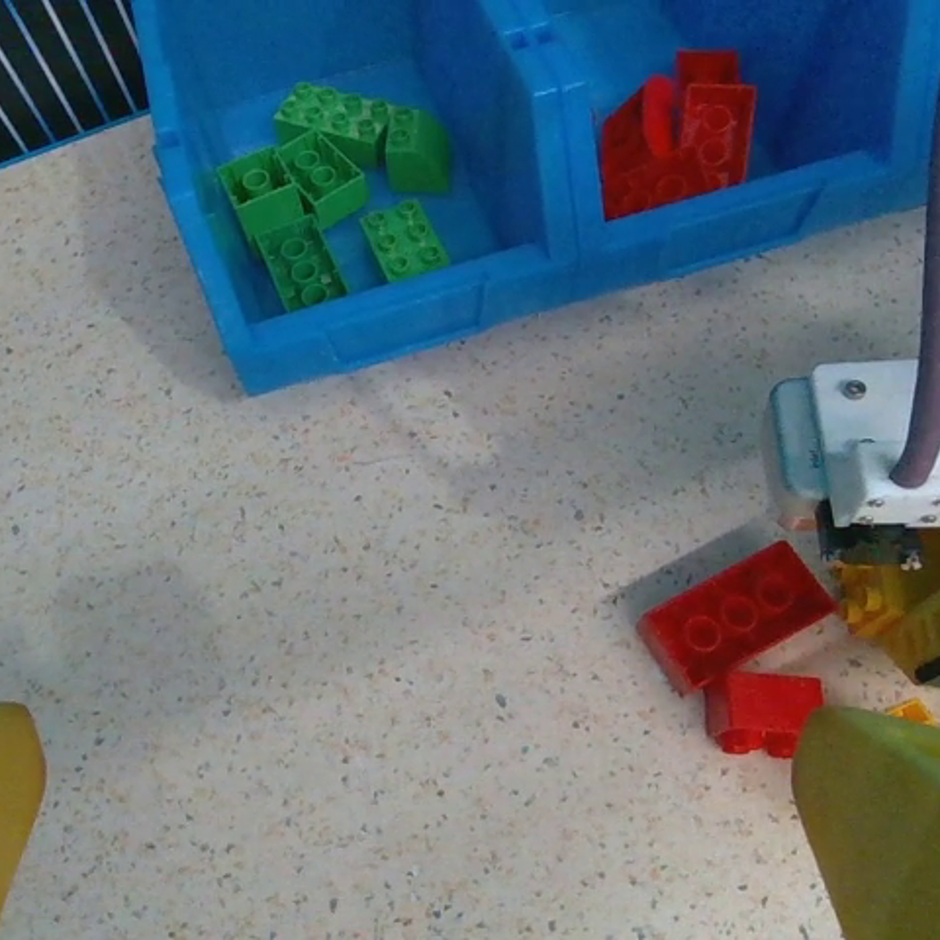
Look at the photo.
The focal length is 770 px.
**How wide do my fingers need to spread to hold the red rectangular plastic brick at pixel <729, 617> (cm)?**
3.0 cm

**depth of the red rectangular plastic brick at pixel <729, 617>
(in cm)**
28.2 cm

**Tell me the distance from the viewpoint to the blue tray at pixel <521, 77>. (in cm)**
28.9 cm

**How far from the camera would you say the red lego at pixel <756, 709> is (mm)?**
261 mm

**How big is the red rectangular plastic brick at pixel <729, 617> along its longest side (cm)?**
6.6 cm

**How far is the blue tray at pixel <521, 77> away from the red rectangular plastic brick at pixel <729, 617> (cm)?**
21.9 cm

